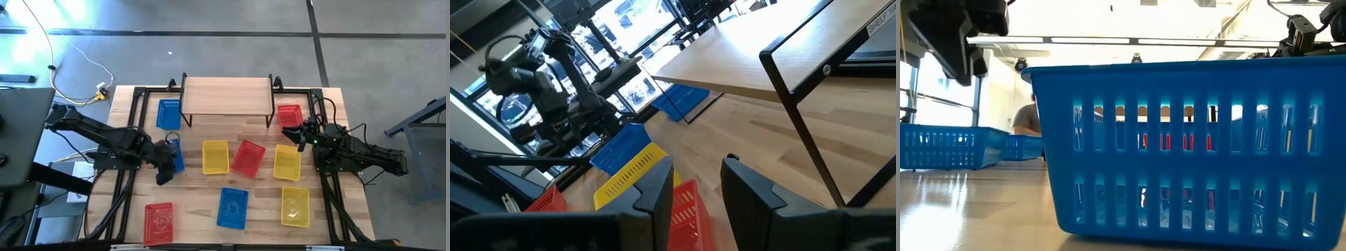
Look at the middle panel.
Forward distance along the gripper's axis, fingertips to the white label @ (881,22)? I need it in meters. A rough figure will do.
Approx. 0.08 meters
